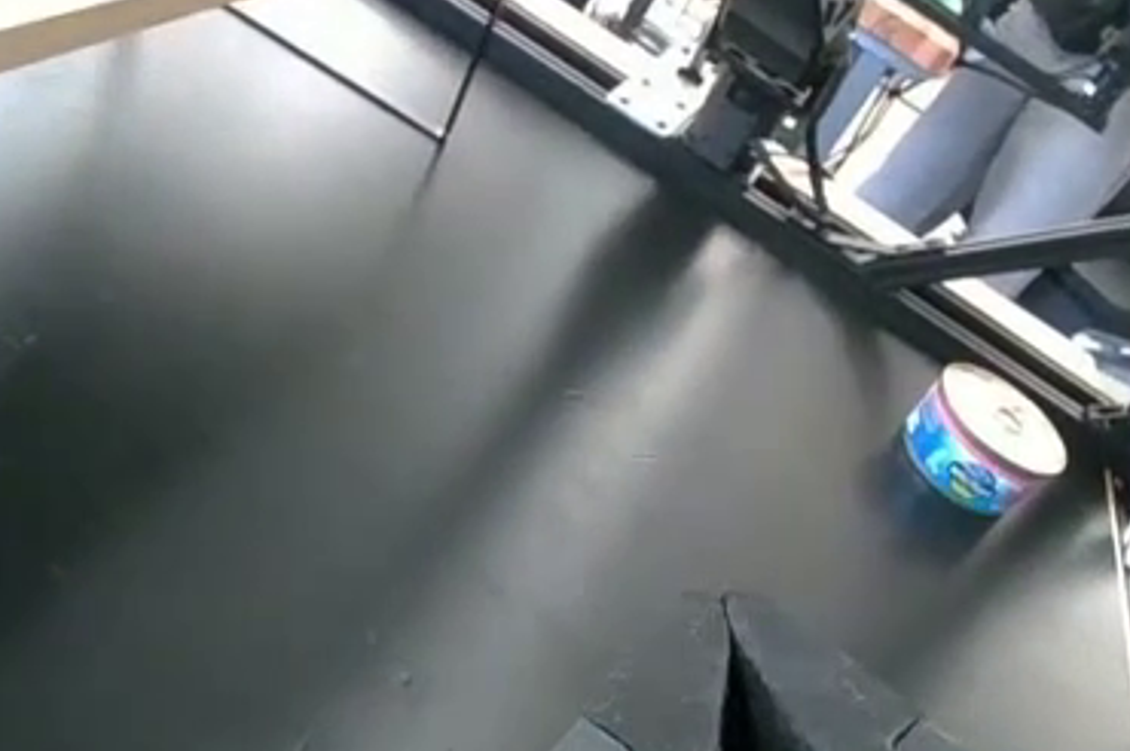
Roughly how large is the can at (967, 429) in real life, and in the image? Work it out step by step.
Actual size: about 7.7 cm
Edge pixels: (929, 391), (1028, 490)
Size in the image = sqrt((1028 - 929)^2 + (490 - 391)^2) = 140 px
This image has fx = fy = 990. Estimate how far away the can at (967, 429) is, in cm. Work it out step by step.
Distance = focal length * actual size / size in the image = 990 * 7.7 / 140 = 54.5 cm
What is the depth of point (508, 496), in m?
0.398
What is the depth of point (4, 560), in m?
0.286
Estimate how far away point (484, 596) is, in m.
0.358
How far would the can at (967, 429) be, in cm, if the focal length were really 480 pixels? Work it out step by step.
Distance = focal length * actual size / size in the image = 480 * 7.7 / 140 = 26.4 cm
